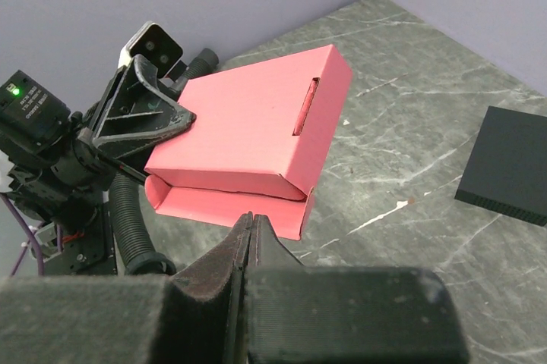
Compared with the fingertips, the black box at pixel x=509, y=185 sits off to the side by 30.5 centimetres right.
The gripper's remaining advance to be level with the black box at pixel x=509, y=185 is 17.7 centimetres.
